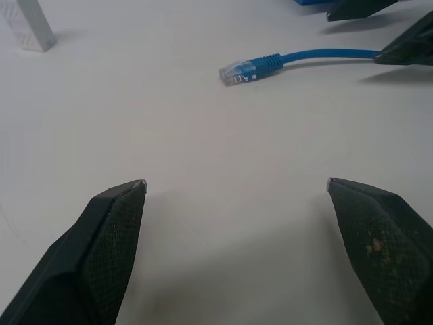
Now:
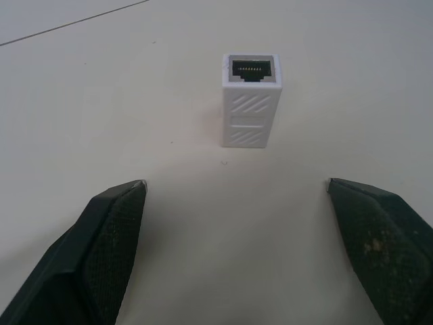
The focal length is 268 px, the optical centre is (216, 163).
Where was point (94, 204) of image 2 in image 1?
on the gripper
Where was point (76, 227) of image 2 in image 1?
on the gripper
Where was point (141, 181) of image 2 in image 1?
on the gripper
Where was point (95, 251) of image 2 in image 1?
on the gripper
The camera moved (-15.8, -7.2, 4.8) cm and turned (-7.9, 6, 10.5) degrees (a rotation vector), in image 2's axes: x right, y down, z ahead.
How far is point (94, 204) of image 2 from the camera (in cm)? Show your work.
In image 1: it moves with the camera, so can't triangulate
Depth by eye: about 7.2 cm
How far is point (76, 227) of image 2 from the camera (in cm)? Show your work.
In image 1: it moves with the camera, so can't triangulate
Depth by eye: about 6.4 cm
